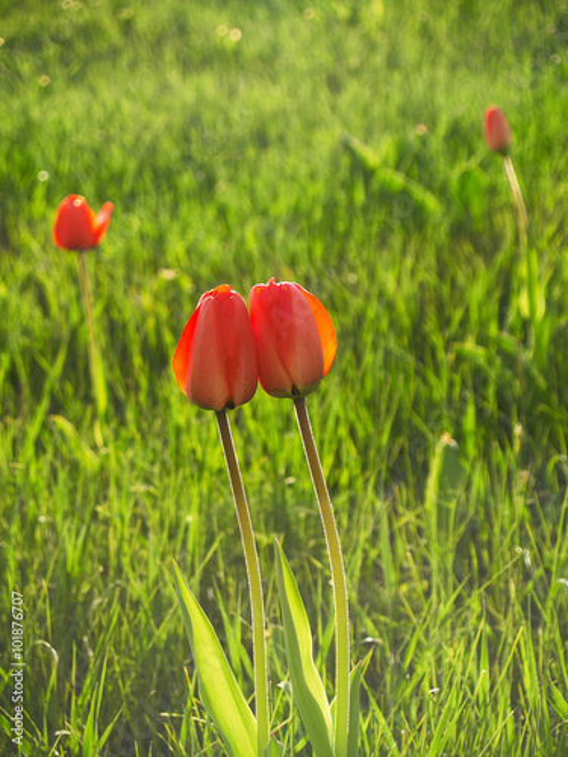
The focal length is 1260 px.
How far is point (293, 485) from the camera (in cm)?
101.6
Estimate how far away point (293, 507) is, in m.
0.97
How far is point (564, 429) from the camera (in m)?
1.09
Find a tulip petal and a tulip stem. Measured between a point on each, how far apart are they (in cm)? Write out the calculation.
Tulip petal: pixel (208, 359), depth ≈ 62.3 cm
Tulip stem: pixel (93, 342), depth ≈ 106.7 cm
Gap across the image ≈ 12.6 cm
Depth gap = 106.7 − 62.3 = 44.4 cm
Distance = √(gap across the image² + depth gap²) = √(12.6² + 44.4²) = 46.2 cm
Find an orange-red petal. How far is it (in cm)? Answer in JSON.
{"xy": [323, 327], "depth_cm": 64.1}
